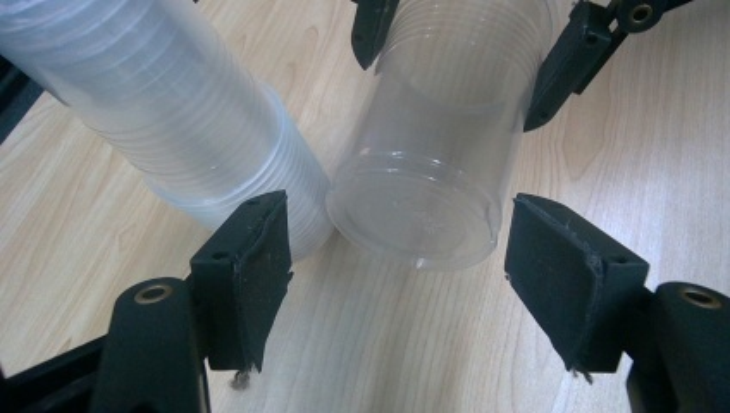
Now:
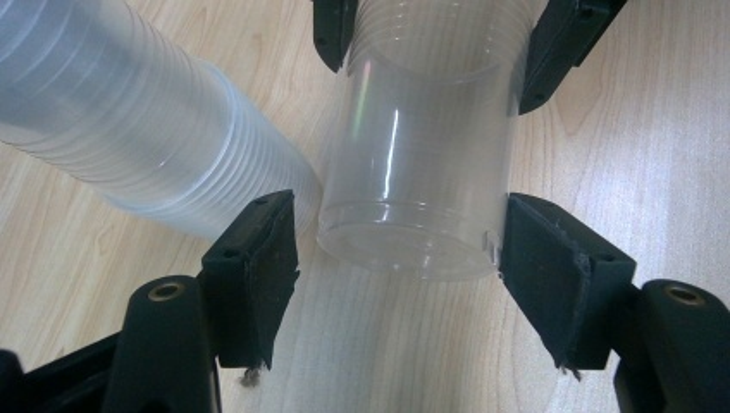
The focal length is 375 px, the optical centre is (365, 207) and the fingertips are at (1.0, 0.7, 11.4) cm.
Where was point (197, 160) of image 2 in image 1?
[243, 168]
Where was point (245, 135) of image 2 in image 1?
[287, 149]
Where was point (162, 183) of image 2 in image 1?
[208, 183]
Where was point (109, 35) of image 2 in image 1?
[180, 27]
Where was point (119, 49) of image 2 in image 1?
[186, 41]
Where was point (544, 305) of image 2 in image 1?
[554, 307]
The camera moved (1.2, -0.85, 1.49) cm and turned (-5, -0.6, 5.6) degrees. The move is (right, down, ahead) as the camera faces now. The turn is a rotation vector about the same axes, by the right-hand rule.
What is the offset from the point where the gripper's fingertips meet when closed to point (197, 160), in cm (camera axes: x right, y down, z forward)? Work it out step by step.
Same point in image 1: (243, 168)
Lens distortion: small
With the camera's turn undone = (243, 168) rotated by (5, 0.6, -5.6) degrees = (241, 147)
Shift in x = 241 - 197 = 44 px
Pixels from centre = 241 - 365 = -124 px
Depth = (focal length × move right - pixels from centre × move ahead) / shift = (375 × 1.2 - (-124) × 1.49) / 44 = (450 - (-184.76)) / 44 = 634.76 / 44 = 14.4 cm
Right of the camera = (x - centre x) × depth / focal length = (197 - 365) × 14.4 / 375 = -6.5 cm
Down from the camera = (y - centre y) × depth / focal length = (160 - 207) × 14.4 / 375 = -1.8 cm
From the fingertips = (right, down, depth) - fingertips = (-6.5, -1.8, 14.4) - (1.0, 0.7, 11.4) = (-7.5, -2.5, 3.0) cm
Is that point where the fingertips would close? no
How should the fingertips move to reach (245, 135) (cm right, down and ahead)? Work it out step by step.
Same point in image 1: (287, 149)
Lens distortion: small
With the camera's turn undone = (287, 149) rotated by (5, 0.6, -5.6) degrees = (283, 123)
Shift in x = 283 - 245 = 38 px
Pixels from centre = 283 - 365 = -82 px
Depth = (focal length × move right - pixels from centre × move ahead) / shift = (375 × 1.2 - (-82) × 1.49) / 38 = (450 - (-122.18)) / 38 = 572.18 / 38 = 15.1 cm
Right of the camera = (x - centre x) × depth / focal length = (245 - 365) × 15.1 / 375 = -4.8 cm
Down from the camera = (y - centre y) × depth / focal length = (135 - 207) × 15.1 / 375 = -2.9 cm
From the fingertips = (right, down, depth) - fingertips = (-4.8, -2.9, 15.1) - (1.0, 0.7, 11.4) = (-5.8, -3.6, 3.7) cm
Is that point where the fingertips would close? no
